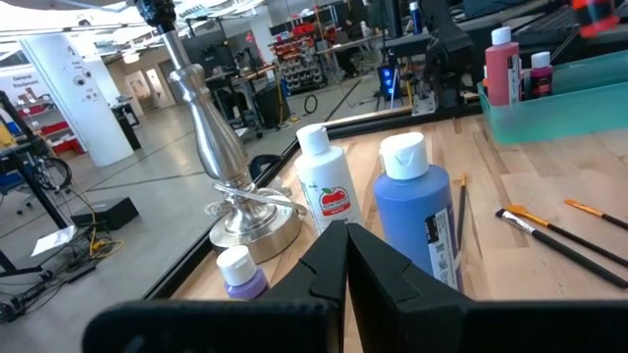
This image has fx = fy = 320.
If x runs from the photo's left edge rightward, is the smaller bottle at pixel (242,275)'s x minus the white cap at pixel (402,147)'s x positive?
no
If y grows downward from the top of the photo, does the white cap at pixel (402,147) have a smaller y than the smaller bottle at pixel (242,275)?
yes
If you cut the photo vertically between the smaller bottle at pixel (242,275) and the blue bottle at pixel (410,189), would the blue bottle at pixel (410,189) be on the left-hand piece?
no
Moving straight from the camera at a steady speed, which of the smaller bottle at pixel (242,275) or the white cap at pixel (402,147) would be reached later?
the smaller bottle
If the camera faces along -z, as in OpenGL, which would have the smaller z coordinate, the smaller bottle at pixel (242,275) or the white cap at pixel (402,147)?
the smaller bottle
If you stood beside the camera facing the same way as the lens, which side is the blue bottle at pixel (410,189) on, right or left?
right
